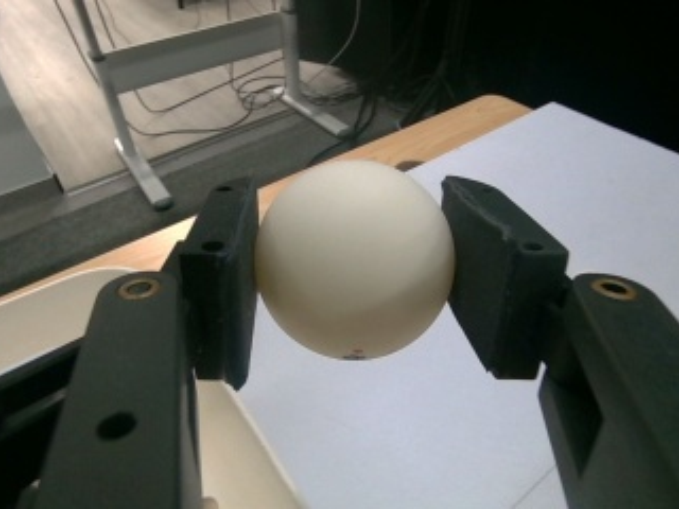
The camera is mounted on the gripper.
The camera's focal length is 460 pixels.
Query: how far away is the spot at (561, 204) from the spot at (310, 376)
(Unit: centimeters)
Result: 33.2 cm
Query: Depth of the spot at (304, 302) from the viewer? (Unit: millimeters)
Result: 99 mm
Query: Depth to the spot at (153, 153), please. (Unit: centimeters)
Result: 187.1 cm
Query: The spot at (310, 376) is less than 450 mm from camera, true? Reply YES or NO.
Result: YES
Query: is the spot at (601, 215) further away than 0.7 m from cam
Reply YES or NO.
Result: NO
